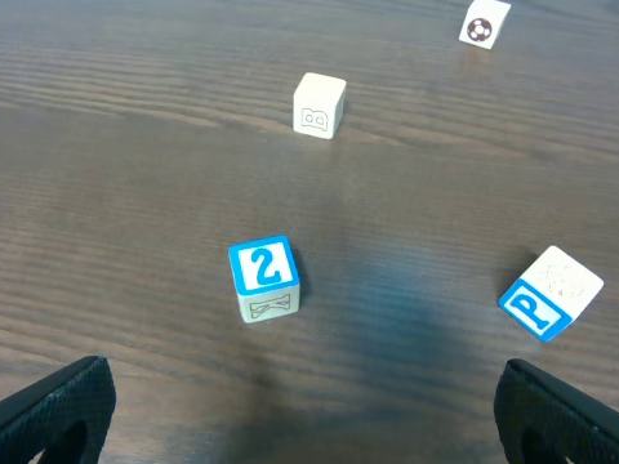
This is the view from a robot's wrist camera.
> From the spot at pixel (167, 298), how far is the spot at pixel (510, 218)?
1) 0.439 meters 2) 0.212 meters
2
> What's the distance to the spot at pixel (197, 142) from the camera position?
1) 0.150 meters 2) 0.295 meters 3) 0.039 meters 4) 0.077 meters
2
> From this vantage point, how far off is the spot at pixel (167, 298)?
1) 0.224 meters 2) 0.106 meters
1
> Along the viewing direction, how far away is the spot at pixel (564, 206)?
1) 0.775 meters 2) 0.547 meters 3) 0.386 meters 4) 0.272 meters
4
> is the spot at pixel (372, 212) behind the spot at pixel (306, 62) depth-wise
1) Yes 2) No
2
> how far away is the spot at pixel (98, 75) from the camera in this shot
1) 0.164 meters 2) 0.337 meters
2
> How much distance separates the camera from the spot at pixel (510, 218)?
1) 0.084 meters 2) 0.149 meters 3) 0.471 meters 4) 0.265 meters
4
